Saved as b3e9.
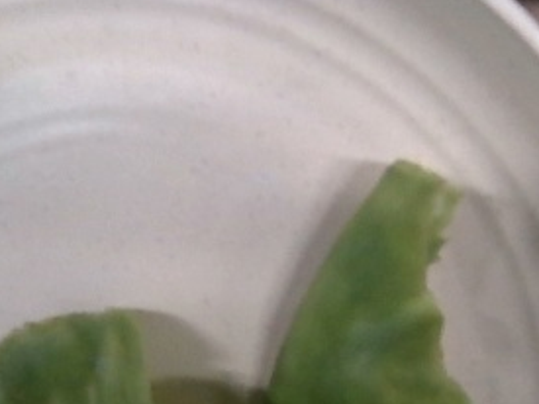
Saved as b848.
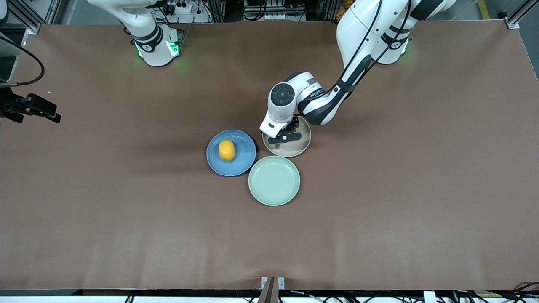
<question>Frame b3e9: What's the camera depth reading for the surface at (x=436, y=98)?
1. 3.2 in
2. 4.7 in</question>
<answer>2</answer>
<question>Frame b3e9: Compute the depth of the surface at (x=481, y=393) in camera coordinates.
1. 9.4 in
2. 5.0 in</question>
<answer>2</answer>
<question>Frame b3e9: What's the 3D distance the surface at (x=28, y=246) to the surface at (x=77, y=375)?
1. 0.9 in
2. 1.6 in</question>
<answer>1</answer>
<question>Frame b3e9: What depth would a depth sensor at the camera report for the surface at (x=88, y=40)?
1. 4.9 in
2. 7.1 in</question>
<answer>1</answer>
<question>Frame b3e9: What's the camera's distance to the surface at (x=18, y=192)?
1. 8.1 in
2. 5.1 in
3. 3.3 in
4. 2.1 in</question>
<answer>2</answer>
